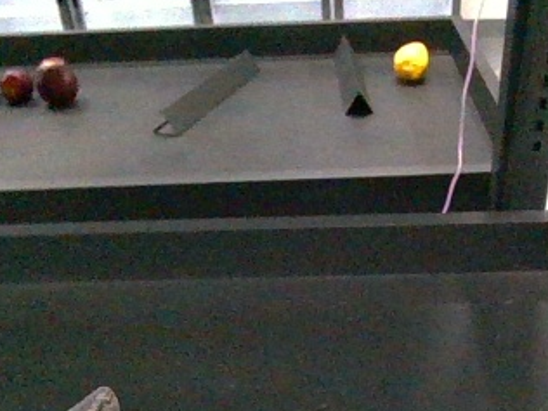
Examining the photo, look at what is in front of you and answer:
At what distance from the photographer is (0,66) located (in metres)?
1.627

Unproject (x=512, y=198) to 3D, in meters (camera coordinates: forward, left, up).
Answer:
(0.835, -0.296, 0.009)

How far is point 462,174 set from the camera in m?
0.863

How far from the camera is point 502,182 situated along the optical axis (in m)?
0.823

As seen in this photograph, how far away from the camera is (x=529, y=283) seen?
0.787 m

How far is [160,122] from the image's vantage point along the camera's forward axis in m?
1.287

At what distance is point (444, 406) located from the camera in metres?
0.631

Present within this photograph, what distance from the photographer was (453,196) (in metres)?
0.876

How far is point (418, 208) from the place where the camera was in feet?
2.917

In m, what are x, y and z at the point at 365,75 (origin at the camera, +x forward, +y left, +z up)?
(1.461, -0.193, 0.271)

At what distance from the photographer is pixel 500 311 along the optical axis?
749 millimetres
